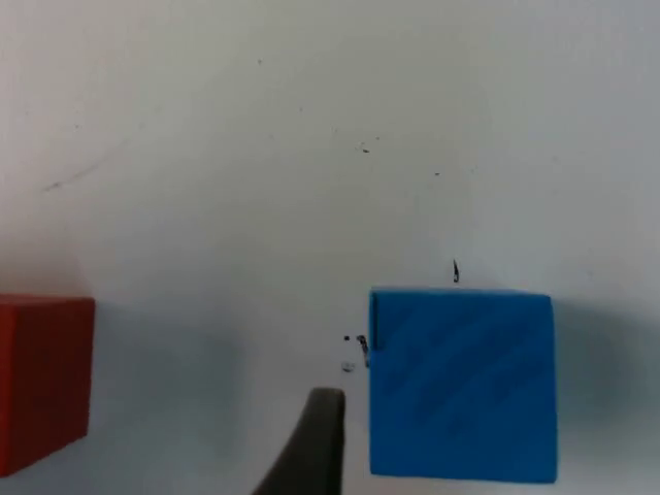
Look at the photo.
### If I'm looking through this camera, how far away is the red cube at pixel (42, 375)?
[a] 7.7 in
[b] 11.9 in
[a]

### If I'm looking through this camera, how far away is the blue cube at pixel (462, 384)?
[a] 1.5 in
[b] 6.7 in
[c] 2.4 in
[d] 4.0 in
[b]

### If I'm looking through this camera, how far away is pixel (185, 322)?
[a] 6.3 in
[b] 4.3 in
[c] 9.1 in
[d] 13.1 in
[c]

### If I'm looking through this camera, how far away is pixel (232, 159)?
[a] 16.0 in
[b] 9.1 in
[c] 5.2 in
[b]

### If I'm looking through this camera, how far away is pixel (226, 332)?
[a] 4.4 in
[b] 9.0 in
[c] 2.1 in
[d] 1.0 in
[b]

### If I'm looking through this camera, how far away is pixel (419, 299)?
[a] 6.8 in
[b] 13.7 in
[a]

### What depth would a depth sensor at the camera report for pixel (85, 190)?
[a] 13.2 in
[b] 18.9 in
[c] 9.3 in
[d] 6.5 in
[c]

### Straight-line distance, pixel (251, 182) to the red cube at pixel (42, 375)?
[a] 7.2 in
[b] 3.7 in
[b]

